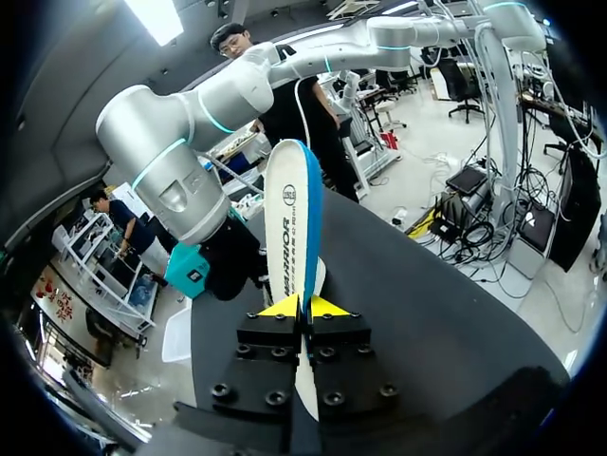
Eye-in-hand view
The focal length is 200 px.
Find the distance between the point at (x=453, y=154) and the camera. A rough figure will do.
around 63 inches
Can you tell me which is farther away, the point at (x=391, y=258) or the point at (x=444, y=123)?
the point at (x=444, y=123)
Please tell me whether the point at (x=151, y=146) or the point at (x=359, y=305) is farther from the camera.
the point at (x=359, y=305)
hey which is further back, the point at (x=375, y=270) or the point at (x=433, y=109)
the point at (x=433, y=109)
